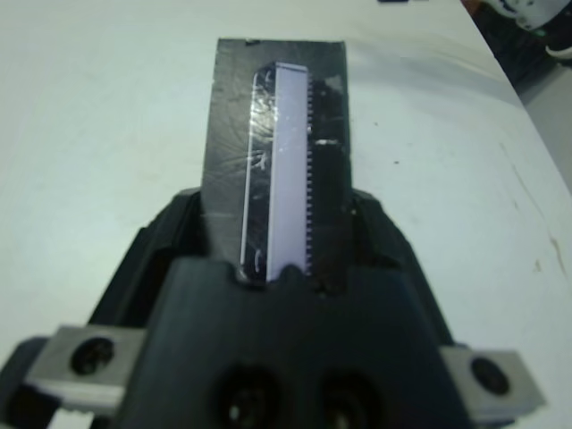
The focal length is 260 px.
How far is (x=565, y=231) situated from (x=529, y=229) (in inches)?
1.22

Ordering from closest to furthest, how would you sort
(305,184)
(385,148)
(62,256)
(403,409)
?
(403,409) < (305,184) < (62,256) < (385,148)

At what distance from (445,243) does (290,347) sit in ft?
0.533

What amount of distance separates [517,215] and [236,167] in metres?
0.201

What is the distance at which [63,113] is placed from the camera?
0.605 ft

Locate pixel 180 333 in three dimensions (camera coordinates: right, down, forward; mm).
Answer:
(-16, 21, 47)

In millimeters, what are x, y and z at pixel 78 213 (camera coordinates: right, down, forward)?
(-112, -2, 153)

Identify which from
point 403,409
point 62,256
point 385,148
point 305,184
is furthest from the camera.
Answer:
point 385,148

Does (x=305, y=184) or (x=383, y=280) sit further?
(x=305, y=184)

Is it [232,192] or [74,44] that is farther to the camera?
[74,44]

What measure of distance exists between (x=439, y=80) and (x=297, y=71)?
197mm

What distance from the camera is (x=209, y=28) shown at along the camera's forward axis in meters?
0.246

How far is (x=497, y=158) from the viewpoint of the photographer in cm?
20.3

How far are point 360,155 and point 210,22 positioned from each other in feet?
0.639

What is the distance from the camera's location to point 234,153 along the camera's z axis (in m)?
0.106

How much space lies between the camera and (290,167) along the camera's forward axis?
0.336 feet

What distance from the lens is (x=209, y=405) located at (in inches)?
1.54

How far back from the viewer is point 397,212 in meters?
0.174

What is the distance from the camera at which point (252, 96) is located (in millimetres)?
113

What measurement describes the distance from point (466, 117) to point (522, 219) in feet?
0.311

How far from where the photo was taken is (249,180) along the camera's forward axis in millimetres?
102

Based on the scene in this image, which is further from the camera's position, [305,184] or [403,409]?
[305,184]

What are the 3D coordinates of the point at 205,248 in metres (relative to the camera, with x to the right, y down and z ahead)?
(-0.024, 0.012, 0.097)
